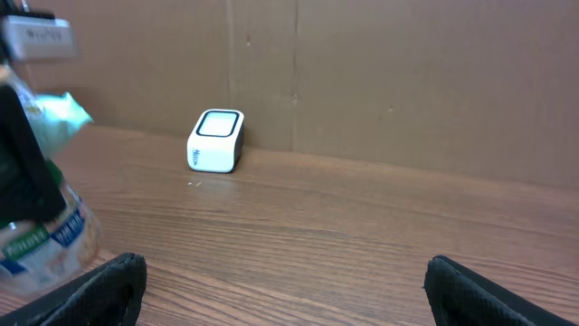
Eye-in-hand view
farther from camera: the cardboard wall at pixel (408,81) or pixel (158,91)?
pixel (158,91)
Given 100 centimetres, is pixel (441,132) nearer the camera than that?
Yes
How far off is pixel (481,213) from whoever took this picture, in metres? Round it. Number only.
0.45
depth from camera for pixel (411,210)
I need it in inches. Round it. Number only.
18
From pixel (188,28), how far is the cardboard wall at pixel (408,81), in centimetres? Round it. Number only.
46
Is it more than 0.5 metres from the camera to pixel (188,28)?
Yes
